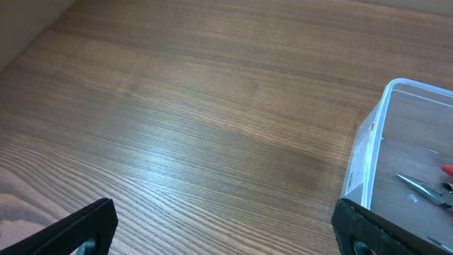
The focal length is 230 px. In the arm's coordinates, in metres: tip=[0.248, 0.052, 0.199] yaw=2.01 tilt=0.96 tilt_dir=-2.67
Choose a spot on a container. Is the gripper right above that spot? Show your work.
Container: pixel (403, 142)
Where the gripper would land: (232, 238)
Error right in the image ≈ 0.251 m
Error up in the image ≈ 0.127 m
Image right, in the arm's axes = (cos(yaw), sin(yaw)) = (cos(2.01), sin(2.01)) = (-0.425, 0.905)
Image up, in the arm's axes = (-sin(yaw), cos(yaw)) = (-0.905, -0.425)
Move = error right × image right + error up × image up = 0.251 × (-0.425, 0.905) + 0.127 × (-0.905, -0.425) = (-0.222, 0.173) m
Target = tip + move = (0.248, 0.052) + (-0.222, 0.173) = (0.026, 0.225) m
Length of the move = √((-0.222)² + 0.173²) = 0.281 m
Lined up (within 0.02 m)? 0.281 ≥ 0.02, so no
